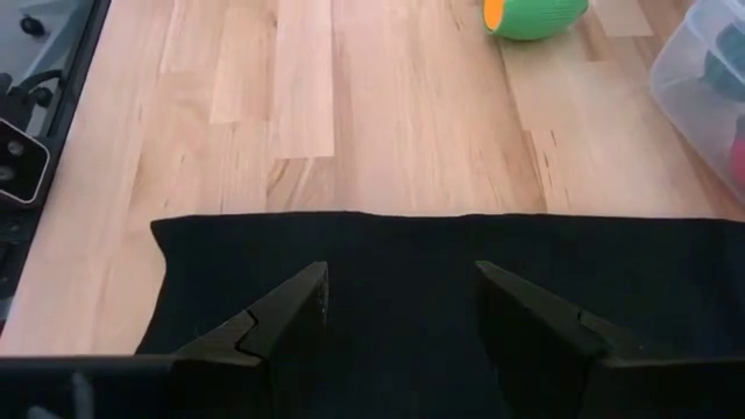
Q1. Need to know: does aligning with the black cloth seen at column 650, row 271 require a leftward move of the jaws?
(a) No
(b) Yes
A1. (a)

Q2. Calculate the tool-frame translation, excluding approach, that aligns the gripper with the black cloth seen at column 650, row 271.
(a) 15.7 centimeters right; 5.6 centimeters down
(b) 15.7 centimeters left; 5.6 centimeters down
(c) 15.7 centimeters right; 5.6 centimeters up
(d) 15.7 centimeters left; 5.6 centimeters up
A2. (a)

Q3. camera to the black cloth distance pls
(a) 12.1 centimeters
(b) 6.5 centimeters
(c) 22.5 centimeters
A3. (c)

